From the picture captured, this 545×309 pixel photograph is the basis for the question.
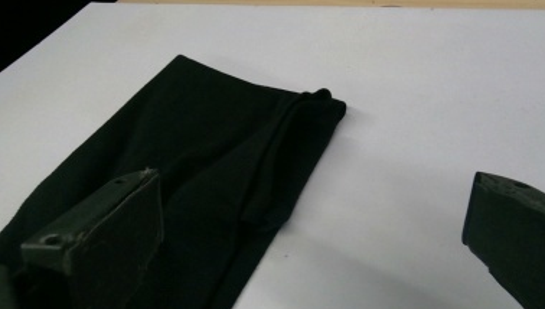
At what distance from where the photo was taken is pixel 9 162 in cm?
33.6

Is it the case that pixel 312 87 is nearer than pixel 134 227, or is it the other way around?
pixel 134 227

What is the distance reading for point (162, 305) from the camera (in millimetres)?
177

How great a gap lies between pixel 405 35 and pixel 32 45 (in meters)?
0.66

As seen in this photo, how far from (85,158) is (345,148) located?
19.3 centimetres

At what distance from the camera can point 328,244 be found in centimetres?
17.1

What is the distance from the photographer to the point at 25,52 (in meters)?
0.59

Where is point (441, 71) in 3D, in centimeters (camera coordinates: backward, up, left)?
(-21.9, 5.9, -12.1)

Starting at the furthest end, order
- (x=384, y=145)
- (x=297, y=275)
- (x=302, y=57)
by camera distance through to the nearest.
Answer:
(x=302, y=57)
(x=384, y=145)
(x=297, y=275)

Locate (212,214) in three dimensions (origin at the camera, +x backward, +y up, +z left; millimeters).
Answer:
(-187, -36, 35)

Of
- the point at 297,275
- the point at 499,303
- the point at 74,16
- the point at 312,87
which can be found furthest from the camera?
the point at 74,16

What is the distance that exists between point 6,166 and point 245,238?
0.30 m

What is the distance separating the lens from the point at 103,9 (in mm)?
560

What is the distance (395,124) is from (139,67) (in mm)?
306

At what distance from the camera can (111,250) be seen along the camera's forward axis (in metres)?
0.07

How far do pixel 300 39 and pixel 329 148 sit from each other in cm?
13.9

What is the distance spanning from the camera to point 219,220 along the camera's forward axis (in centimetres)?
18.3

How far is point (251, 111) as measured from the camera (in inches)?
9.14

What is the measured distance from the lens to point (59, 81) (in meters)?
0.43

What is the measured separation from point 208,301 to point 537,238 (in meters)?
0.15

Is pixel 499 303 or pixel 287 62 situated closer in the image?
pixel 499 303

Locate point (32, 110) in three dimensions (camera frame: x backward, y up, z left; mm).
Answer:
(-398, 55, 301)

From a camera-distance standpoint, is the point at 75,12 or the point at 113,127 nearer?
the point at 113,127
